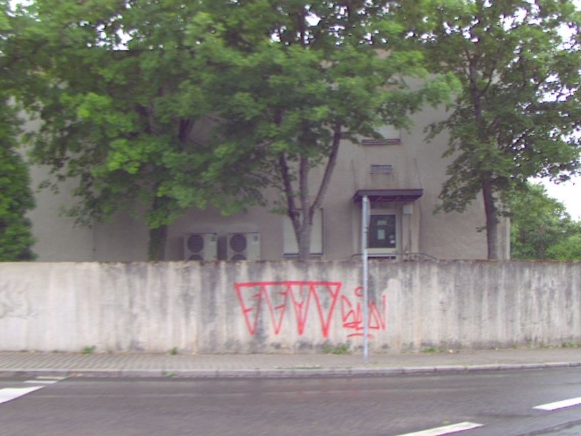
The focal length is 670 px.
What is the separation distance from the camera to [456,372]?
41.3 ft

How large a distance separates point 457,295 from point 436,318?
0.76 m

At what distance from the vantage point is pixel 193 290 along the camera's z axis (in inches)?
547

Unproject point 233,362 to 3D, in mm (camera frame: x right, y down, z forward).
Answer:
(-1077, 2636, 12443)

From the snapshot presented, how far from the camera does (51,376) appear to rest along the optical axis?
35.9 feet

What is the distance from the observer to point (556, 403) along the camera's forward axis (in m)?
8.85

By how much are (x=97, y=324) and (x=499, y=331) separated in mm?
9372

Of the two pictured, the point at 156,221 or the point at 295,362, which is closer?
the point at 295,362

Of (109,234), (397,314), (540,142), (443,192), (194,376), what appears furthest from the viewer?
(109,234)

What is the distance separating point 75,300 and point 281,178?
6.82 metres

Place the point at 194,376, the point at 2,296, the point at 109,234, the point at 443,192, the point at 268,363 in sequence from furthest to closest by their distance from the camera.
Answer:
the point at 109,234 → the point at 443,192 → the point at 2,296 → the point at 268,363 → the point at 194,376

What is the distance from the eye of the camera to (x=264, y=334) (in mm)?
14095

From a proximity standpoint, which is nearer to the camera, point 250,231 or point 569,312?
point 569,312

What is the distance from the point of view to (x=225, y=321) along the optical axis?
13958 mm

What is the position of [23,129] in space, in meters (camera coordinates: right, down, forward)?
(-7.44, -2.34, 18.66)

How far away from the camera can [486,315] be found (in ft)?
52.4

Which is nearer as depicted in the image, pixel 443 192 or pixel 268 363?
pixel 268 363

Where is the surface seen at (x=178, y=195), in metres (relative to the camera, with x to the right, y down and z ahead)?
(-2.58, -0.49, 15.37)

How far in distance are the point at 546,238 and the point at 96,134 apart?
36817 millimetres

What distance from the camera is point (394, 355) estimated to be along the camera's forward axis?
563 inches

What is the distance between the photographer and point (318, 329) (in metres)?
14.4

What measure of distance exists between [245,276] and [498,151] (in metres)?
8.21

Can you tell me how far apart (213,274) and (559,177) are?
11.5 m
